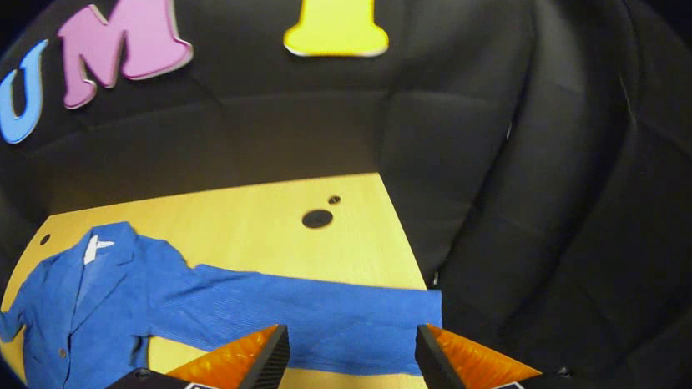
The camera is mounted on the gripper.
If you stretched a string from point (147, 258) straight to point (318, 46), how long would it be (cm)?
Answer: 49.7 cm
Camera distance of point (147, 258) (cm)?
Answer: 35.2 cm
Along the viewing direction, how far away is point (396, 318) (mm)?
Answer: 290 mm
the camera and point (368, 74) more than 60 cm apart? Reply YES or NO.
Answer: NO
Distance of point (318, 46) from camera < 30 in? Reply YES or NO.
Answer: YES
